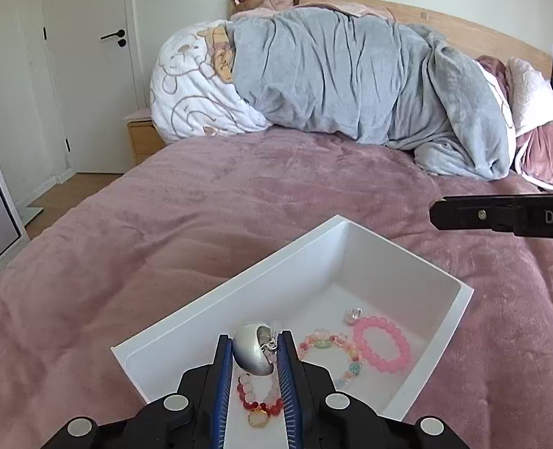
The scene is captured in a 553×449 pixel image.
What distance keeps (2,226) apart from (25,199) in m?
0.774

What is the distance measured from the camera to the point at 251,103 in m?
0.849

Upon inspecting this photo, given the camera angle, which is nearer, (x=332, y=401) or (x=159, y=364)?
(x=332, y=401)

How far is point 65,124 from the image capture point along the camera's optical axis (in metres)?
1.905

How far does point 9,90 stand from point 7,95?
0.032 metres

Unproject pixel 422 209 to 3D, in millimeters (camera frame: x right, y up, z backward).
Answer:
(291, 37, -576)

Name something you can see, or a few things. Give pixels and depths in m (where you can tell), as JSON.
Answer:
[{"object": "red bead bracelet", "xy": [258, 397]}, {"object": "pastel bead bracelet", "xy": [326, 341]}, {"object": "rolled grey blanket", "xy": [348, 76], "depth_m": 0.805}, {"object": "pink bead bracelet", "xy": [381, 345]}, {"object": "white box", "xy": [444, 322], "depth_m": 0.237}, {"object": "silver earring", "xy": [252, 353], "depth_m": 0.106}]

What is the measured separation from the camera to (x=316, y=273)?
0.364 meters

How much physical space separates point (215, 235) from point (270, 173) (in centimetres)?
25.9

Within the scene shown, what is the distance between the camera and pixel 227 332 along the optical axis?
27.6 cm

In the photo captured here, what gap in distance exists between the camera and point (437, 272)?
300 mm

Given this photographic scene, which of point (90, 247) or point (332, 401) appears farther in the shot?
point (90, 247)

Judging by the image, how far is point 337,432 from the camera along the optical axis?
62mm

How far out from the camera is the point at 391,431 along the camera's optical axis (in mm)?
62

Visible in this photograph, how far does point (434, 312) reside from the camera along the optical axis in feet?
1.030

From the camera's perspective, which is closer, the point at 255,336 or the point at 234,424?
the point at 255,336

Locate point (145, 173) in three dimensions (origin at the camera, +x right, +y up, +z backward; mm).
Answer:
(-278, 115, -625)

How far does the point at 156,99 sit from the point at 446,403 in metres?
0.968
